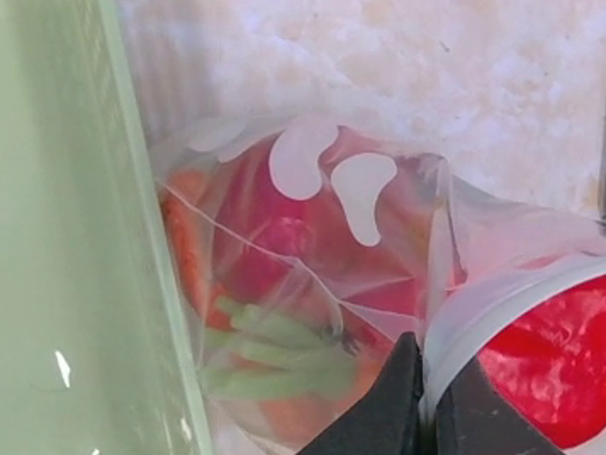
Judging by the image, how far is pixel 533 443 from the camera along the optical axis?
0.280 ft

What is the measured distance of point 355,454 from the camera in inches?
3.33

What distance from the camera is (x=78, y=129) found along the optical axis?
1.165 ft

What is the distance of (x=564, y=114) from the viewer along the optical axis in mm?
423

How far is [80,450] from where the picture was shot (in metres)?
0.349

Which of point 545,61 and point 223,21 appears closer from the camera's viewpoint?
point 223,21

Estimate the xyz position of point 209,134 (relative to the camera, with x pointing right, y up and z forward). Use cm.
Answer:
(-4.1, 4.2, 35.1)

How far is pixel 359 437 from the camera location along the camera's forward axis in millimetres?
90

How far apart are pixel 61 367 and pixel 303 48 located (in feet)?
0.630

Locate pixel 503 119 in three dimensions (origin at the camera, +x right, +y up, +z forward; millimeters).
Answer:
(115, 62, 413)

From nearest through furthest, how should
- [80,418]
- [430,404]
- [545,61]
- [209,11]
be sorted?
[430,404], [80,418], [209,11], [545,61]

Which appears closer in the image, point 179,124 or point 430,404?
point 430,404

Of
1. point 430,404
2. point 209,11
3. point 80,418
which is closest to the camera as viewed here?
point 430,404

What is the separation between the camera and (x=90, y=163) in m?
0.356

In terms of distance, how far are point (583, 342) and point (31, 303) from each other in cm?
25.6

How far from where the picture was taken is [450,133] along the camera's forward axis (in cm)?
40.4

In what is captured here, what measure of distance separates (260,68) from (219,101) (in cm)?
2.7

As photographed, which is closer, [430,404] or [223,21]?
[430,404]

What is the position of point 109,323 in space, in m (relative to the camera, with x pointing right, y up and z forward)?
(-0.086, -0.044, 0.354)

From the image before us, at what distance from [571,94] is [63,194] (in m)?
0.283

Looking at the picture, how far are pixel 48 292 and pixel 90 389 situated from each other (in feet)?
0.155

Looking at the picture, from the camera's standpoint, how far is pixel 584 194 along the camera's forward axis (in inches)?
16.72

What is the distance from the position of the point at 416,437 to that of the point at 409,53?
331 mm
